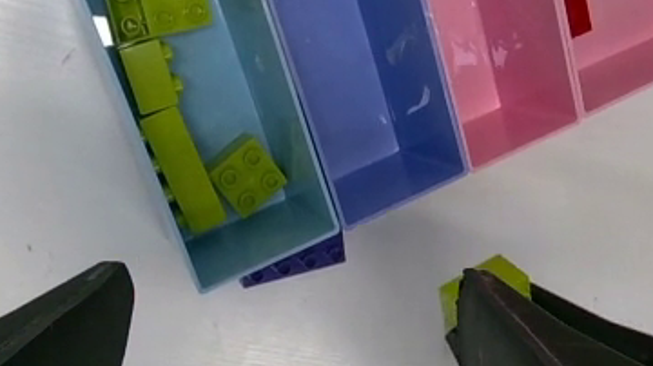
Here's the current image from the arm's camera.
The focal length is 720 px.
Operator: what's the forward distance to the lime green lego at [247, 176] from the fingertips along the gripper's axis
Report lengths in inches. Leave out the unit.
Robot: 6.5
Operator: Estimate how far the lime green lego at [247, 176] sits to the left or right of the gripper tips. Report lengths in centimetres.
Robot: 3.0 left
